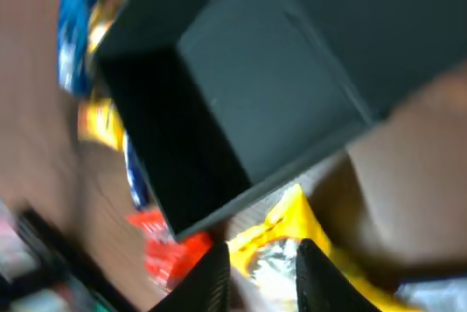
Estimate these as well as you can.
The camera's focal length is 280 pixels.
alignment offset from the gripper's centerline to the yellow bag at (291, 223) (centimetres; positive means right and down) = (+2.2, +6.6)
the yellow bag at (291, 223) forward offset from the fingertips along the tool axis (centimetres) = 10.4
